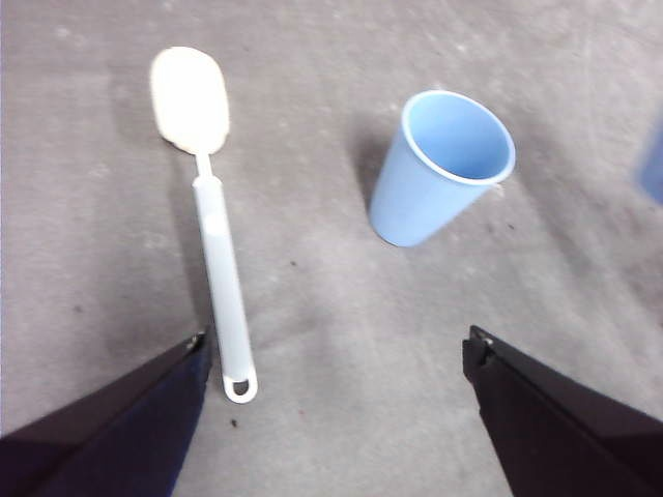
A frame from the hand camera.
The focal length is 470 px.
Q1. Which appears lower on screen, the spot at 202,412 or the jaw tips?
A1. the spot at 202,412

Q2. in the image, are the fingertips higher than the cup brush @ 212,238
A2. no

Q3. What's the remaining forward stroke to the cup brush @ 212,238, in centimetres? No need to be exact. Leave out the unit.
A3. 20

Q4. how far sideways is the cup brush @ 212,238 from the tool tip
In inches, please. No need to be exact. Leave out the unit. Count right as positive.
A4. -4

